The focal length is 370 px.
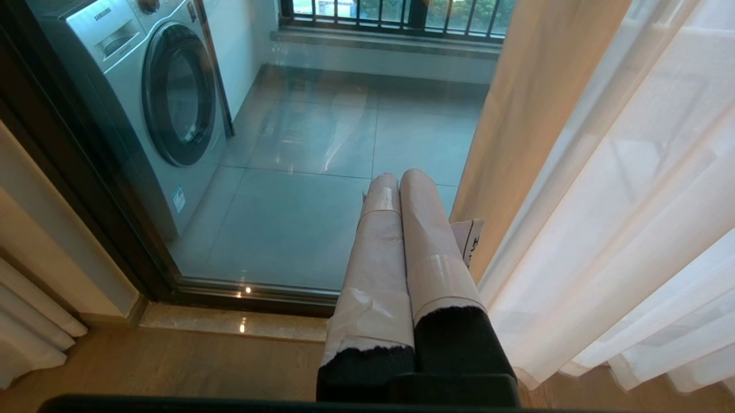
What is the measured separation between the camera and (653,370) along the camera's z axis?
102.2cm

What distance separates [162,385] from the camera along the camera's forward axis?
40.35 inches

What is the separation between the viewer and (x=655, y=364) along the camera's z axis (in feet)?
3.330

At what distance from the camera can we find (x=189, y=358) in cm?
107.4

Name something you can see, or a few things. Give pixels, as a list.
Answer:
- beige drape [534, 86]
